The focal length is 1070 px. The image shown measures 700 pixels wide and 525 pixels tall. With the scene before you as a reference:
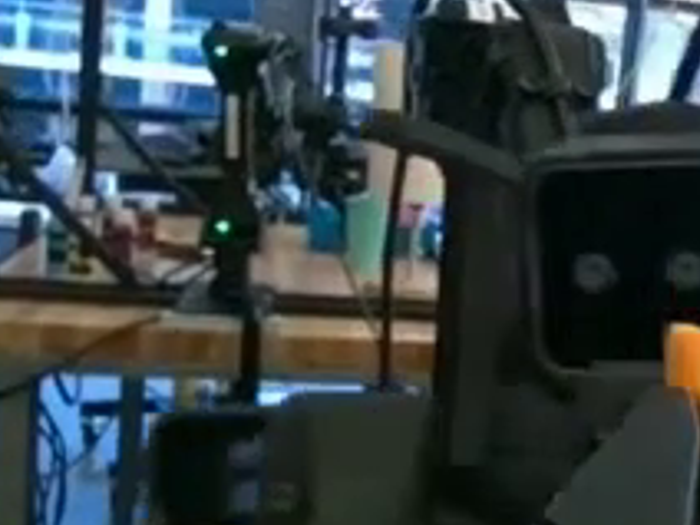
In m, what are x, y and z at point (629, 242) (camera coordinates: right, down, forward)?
(0.053, -0.004, 0.202)

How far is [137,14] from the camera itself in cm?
451.9

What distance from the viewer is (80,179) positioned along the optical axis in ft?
8.038

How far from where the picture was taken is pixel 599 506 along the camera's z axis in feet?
0.248

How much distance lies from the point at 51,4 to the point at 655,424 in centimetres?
405.9

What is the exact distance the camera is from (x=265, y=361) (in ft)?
5.046

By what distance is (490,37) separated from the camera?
1.462 ft

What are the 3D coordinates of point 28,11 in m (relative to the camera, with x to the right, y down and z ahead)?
(-1.032, -0.837, 3.925)

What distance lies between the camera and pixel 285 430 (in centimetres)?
18.9

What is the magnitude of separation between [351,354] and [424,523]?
4.495ft

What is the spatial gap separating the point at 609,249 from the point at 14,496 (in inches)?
59.57

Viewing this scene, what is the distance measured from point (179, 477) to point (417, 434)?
0.048 metres

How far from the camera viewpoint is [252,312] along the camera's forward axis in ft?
5.171

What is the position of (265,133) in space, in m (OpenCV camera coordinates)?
(-0.124, -0.206, 1.797)

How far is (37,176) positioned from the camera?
1.826 m

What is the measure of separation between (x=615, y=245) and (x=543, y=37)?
249 mm

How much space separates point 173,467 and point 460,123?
0.280 metres

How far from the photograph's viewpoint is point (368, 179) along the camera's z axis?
1.945 meters
